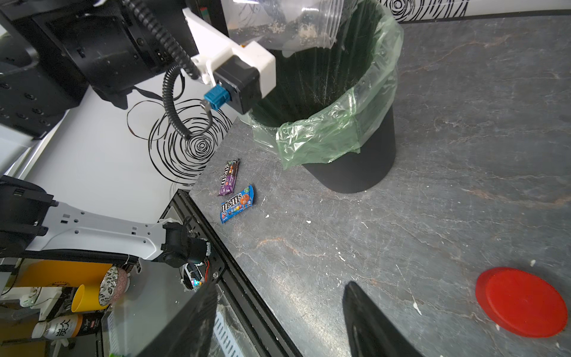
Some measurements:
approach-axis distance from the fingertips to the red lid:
8.4 cm.
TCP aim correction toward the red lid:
Right by 27.6 cm; down by 14.5 cm.
